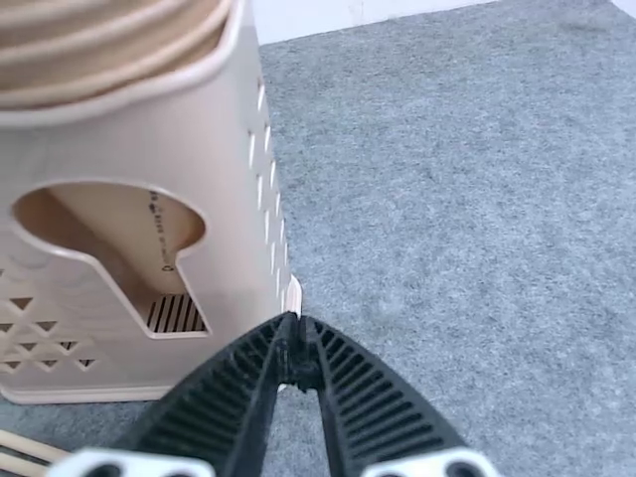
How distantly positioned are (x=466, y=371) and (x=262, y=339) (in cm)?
13.0

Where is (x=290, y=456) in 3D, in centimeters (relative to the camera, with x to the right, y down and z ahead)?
(-1.6, 9.0, 18.6)

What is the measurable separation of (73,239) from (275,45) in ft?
1.16

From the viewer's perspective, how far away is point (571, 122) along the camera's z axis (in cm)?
33.0

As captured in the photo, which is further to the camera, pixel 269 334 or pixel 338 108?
pixel 338 108

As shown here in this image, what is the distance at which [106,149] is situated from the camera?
95 millimetres

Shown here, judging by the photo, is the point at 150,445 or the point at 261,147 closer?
the point at 150,445

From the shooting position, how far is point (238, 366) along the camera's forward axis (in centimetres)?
10.1

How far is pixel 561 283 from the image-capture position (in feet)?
0.78

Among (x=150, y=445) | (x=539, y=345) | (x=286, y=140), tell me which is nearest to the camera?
(x=150, y=445)

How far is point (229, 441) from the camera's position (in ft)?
0.27

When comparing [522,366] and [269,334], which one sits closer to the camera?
[269,334]

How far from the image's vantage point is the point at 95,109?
87mm

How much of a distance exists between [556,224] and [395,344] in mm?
127

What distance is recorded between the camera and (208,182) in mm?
108

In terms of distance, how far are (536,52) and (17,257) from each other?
0.42 meters

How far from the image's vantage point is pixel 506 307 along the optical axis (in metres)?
0.23

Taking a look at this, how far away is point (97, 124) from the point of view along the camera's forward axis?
9.0 centimetres

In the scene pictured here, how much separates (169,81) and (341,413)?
72mm

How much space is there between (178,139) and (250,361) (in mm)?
52

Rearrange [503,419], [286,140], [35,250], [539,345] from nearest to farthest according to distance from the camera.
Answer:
[35,250]
[503,419]
[539,345]
[286,140]

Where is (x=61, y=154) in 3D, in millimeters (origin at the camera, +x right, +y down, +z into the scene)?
(-57, -18, 96)

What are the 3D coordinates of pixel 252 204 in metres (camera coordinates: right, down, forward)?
(-0.022, -0.010, 0.126)
